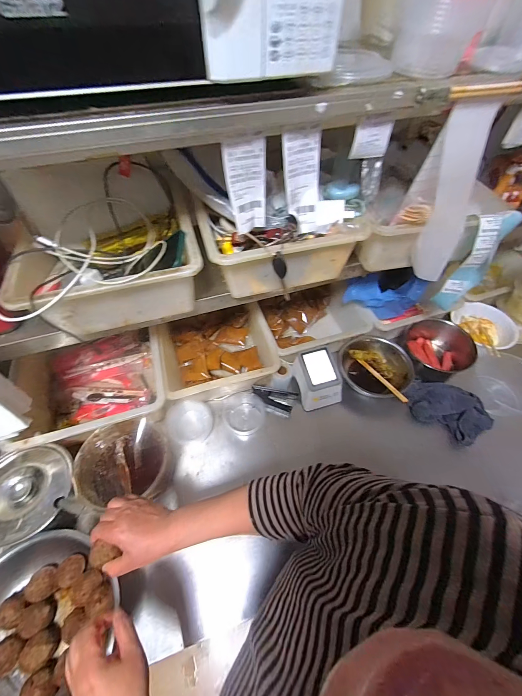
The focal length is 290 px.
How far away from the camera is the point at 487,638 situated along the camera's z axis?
15.9 cm

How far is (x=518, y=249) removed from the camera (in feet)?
3.02

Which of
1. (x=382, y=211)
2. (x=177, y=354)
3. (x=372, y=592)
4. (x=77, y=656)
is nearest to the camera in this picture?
(x=372, y=592)

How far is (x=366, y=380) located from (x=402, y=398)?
117 millimetres

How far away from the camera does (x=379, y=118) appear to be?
0.38 meters

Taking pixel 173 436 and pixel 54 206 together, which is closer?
pixel 54 206

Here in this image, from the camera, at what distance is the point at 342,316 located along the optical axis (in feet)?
2.90

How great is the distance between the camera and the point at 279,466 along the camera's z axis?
2.239 ft

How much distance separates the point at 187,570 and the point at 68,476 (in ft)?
0.96

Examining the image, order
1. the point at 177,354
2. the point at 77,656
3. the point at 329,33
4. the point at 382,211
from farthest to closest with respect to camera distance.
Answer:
the point at 177,354 > the point at 382,211 > the point at 77,656 > the point at 329,33

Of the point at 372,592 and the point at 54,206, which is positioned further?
the point at 54,206

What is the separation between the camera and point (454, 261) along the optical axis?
21.44 inches

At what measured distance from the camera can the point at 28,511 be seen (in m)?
0.52

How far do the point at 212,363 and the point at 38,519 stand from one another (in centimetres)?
45.2

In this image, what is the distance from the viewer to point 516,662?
145 mm

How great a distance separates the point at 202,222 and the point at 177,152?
0.11m

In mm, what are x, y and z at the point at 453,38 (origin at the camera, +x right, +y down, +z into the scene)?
(229, -368, 339)

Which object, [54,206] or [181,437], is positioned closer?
[54,206]

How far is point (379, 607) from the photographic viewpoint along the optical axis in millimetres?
201

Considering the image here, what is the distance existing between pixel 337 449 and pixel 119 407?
56.1 cm

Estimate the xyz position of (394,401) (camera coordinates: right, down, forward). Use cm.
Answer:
(34.3, 13.7, 73.7)

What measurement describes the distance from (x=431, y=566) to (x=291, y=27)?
465 millimetres

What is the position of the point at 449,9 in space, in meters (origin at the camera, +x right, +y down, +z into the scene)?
(0.211, -0.379, 0.321)
